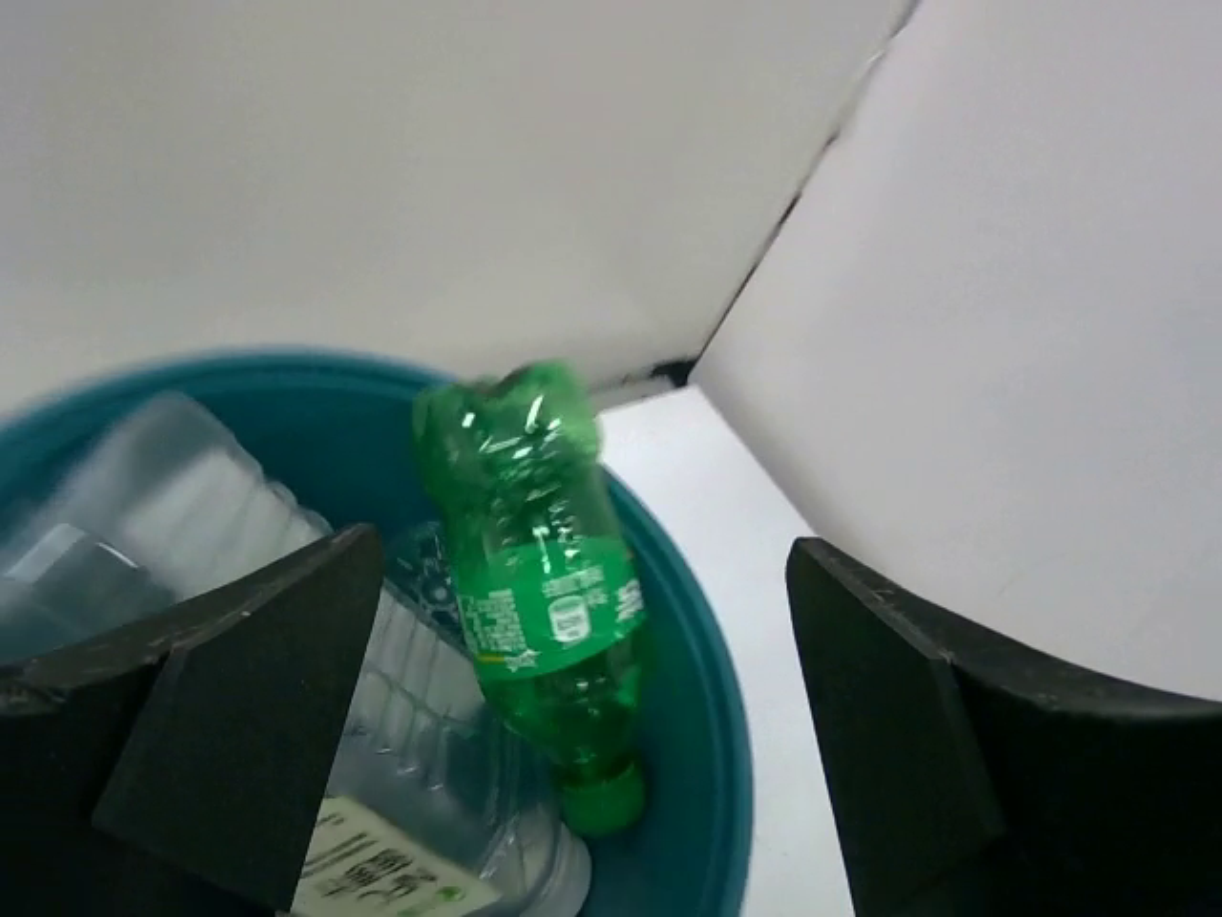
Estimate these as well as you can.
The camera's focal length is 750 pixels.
How wide is the green bottle, so I know how far to open the claw? (Unit: centimeters) Format: JSON Answer: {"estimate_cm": 5.6}
What's the physical length of the green bottle? (Unit: centimeters) Format: JSON Answer: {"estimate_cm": 15.7}
